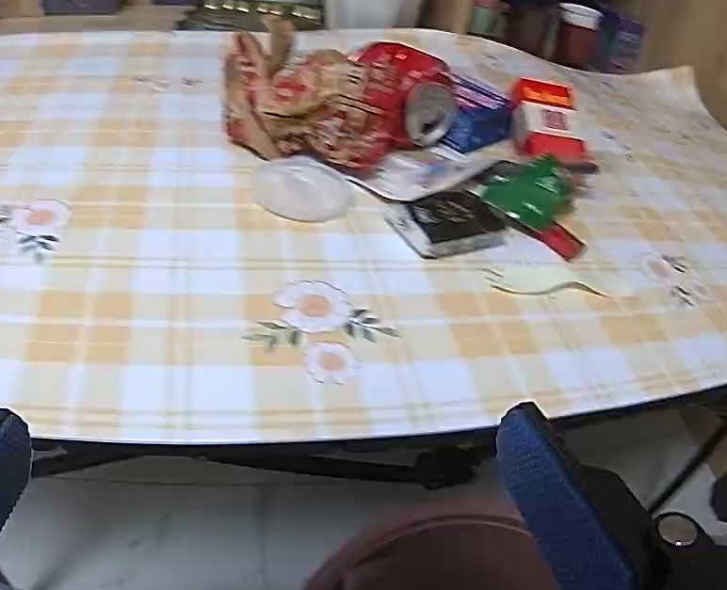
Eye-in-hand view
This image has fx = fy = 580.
The cream plastic fork near 541,285 is at a depth of 35.2cm.
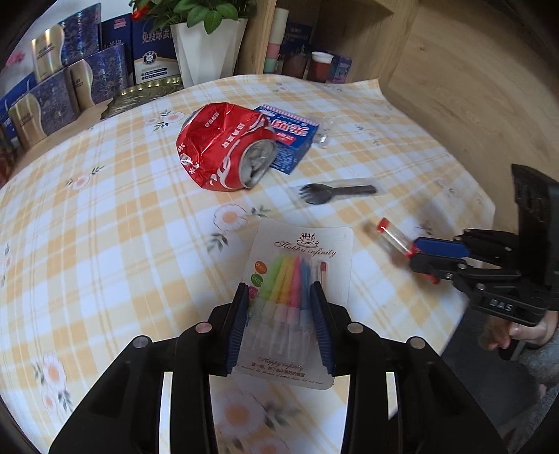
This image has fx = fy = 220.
The crushed red can near 223,146 is at a depth of 18.4cm.
